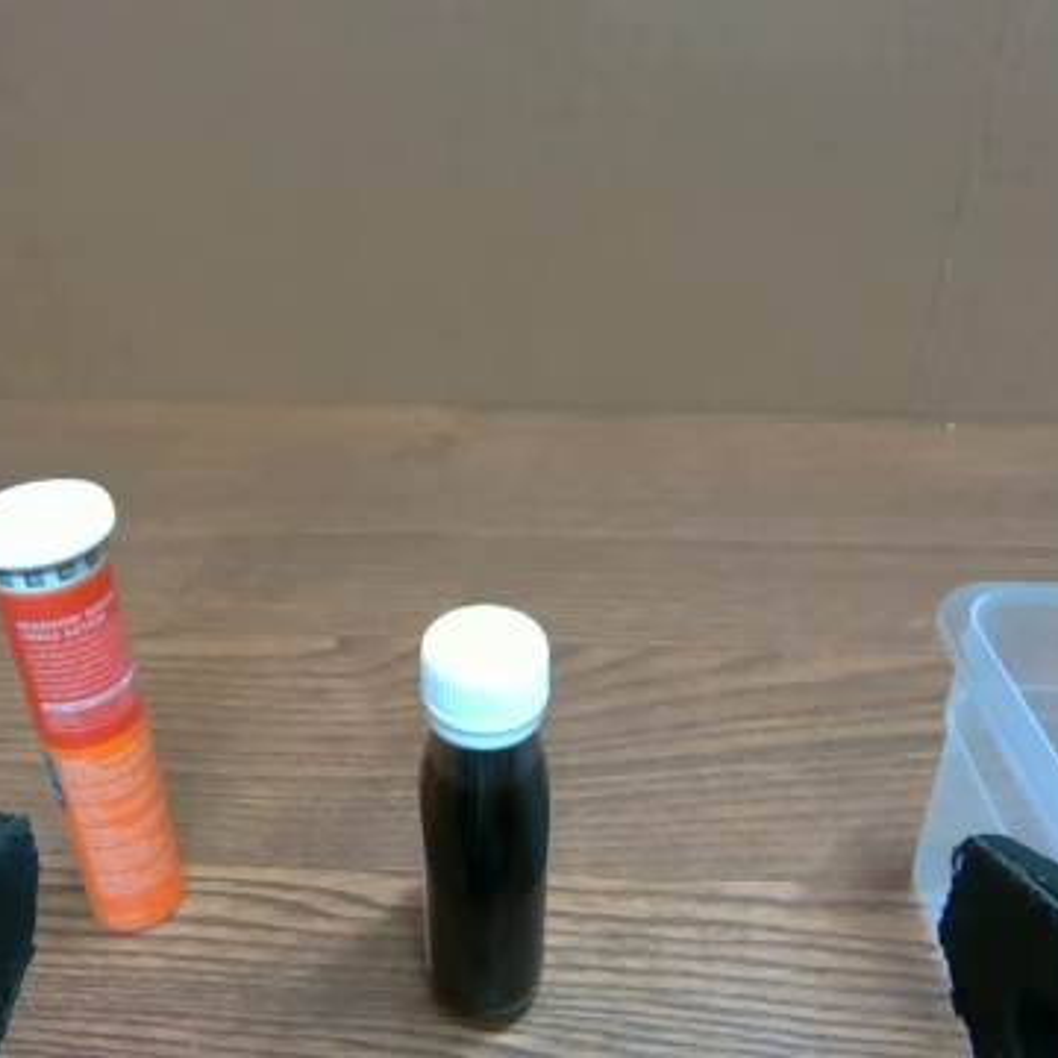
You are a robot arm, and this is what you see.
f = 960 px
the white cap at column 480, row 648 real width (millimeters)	28
